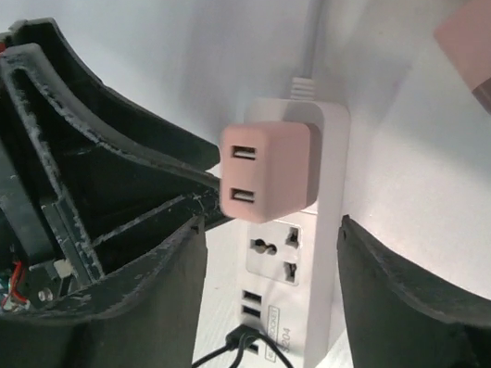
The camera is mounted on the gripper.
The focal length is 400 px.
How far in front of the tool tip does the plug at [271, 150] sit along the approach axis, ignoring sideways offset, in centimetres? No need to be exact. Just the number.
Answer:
3
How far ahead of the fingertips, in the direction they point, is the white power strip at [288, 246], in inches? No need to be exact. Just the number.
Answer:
1
